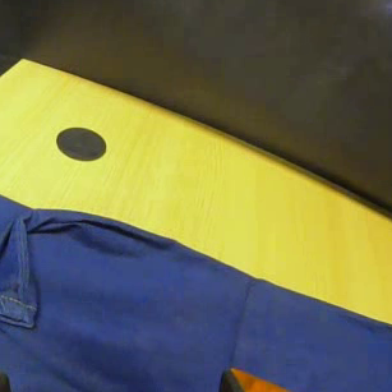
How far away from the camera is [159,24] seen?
1.282 feet

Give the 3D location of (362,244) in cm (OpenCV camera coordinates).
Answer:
(20.5, 6.3, 46.3)

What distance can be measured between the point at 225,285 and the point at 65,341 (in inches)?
5.69

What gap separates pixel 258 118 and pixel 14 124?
26.9 centimetres

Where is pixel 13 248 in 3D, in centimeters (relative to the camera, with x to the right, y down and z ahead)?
(-13.2, 4.3, 27.3)

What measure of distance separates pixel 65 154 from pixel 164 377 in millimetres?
249

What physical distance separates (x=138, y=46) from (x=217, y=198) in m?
0.205

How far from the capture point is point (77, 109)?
43.4 cm

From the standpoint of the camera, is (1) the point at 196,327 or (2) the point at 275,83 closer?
(1) the point at 196,327

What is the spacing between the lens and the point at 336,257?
16.82 inches

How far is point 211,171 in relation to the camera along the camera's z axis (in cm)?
44.3

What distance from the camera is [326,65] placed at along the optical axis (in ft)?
1.271

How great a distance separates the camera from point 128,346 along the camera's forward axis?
0.261 metres

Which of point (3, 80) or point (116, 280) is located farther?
point (3, 80)

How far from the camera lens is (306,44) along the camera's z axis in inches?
14.70

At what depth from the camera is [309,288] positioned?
381 mm

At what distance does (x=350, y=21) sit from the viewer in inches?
13.42

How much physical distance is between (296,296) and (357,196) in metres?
0.234

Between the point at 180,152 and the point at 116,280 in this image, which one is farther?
the point at 180,152

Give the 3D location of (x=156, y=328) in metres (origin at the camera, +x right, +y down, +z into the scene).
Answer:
(-0.026, 0.109, 0.280)

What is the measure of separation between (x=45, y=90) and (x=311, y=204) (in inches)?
13.69
